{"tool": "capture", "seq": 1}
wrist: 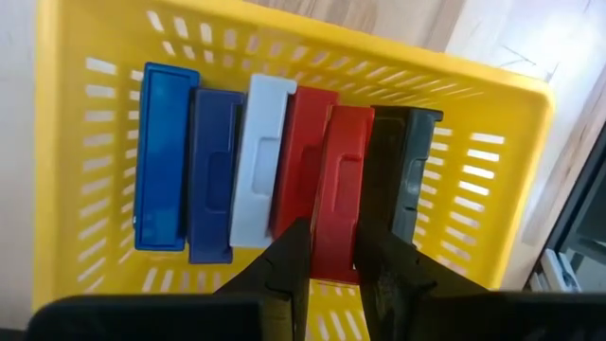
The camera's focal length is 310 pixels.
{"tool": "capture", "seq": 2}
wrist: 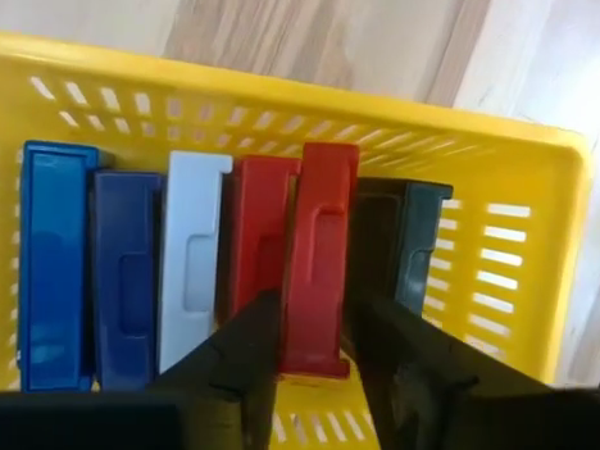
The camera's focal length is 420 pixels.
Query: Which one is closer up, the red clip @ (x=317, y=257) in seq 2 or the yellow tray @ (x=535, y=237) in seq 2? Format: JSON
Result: {"estimate": "red clip"}
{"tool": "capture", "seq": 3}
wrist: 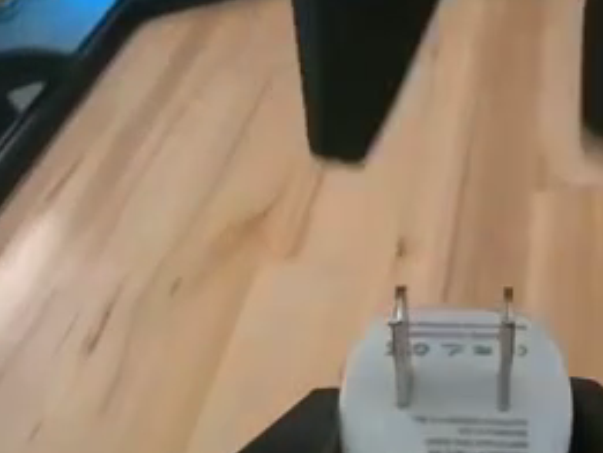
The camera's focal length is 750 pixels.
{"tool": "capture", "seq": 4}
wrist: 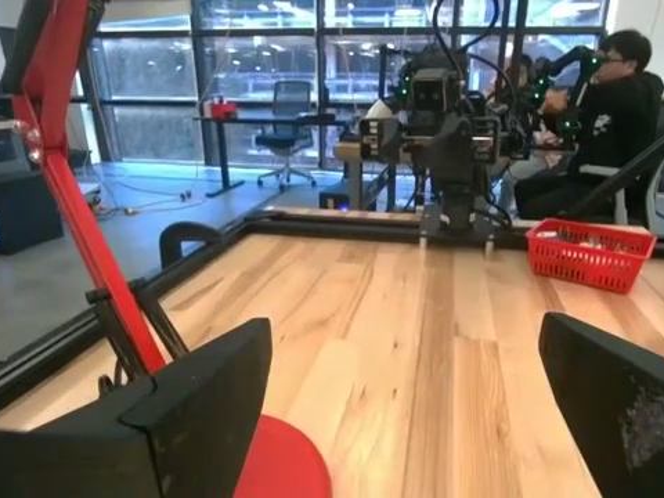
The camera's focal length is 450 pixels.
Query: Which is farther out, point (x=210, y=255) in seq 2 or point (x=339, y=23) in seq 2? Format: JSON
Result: {"estimate": "point (x=339, y=23) in seq 2"}
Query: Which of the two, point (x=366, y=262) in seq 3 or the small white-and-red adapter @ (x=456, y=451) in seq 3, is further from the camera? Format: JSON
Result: {"estimate": "point (x=366, y=262) in seq 3"}
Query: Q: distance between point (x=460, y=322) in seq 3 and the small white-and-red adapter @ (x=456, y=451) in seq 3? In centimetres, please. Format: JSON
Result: {"estimate_cm": 2.0}
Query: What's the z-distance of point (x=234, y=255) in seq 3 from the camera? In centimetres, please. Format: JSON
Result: {"estimate_cm": 38.3}
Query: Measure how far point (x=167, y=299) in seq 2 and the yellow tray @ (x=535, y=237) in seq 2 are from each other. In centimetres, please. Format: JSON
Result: {"estimate_cm": 9.9}
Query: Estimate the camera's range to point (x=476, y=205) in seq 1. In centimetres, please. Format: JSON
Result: {"estimate_cm": 12.5}
